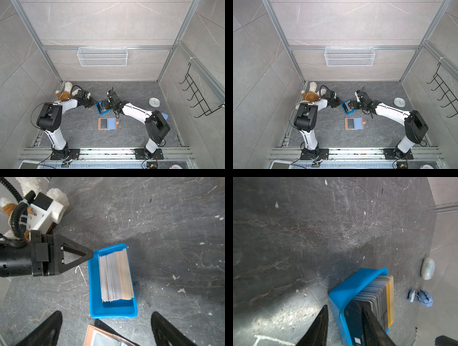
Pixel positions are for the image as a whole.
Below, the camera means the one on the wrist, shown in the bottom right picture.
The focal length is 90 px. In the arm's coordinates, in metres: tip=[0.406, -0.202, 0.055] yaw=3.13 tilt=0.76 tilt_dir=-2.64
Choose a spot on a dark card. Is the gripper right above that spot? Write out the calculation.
Dark card: at (354, 317)
Spot straight below the gripper: (337, 305)
Error right in the picture ≈ 0.022 m
Error up in the picture ≈ -0.023 m
Picture right, in the arm's axes = (cos(yaw), sin(yaw)) = (cos(3.13), sin(3.13)) = (-1.000, 0.012)
Picture up, in the arm's axes = (-sin(yaw), cos(yaw)) = (-0.012, -1.000)
Move = error right × picture right + error up × picture up = 0.022 × (-1.000, 0.012) + (-0.023) × (-0.012, -1.000) = (-0.022, 0.023) m
Target = tip + move = (0.406, -0.202) + (-0.022, 0.023) = (0.384, -0.179) m
Distance to move = √((-0.022)² + 0.023²) = 0.032 m
Lined up (within 0.02 m)? 0.032 ≥ 0.02, so no
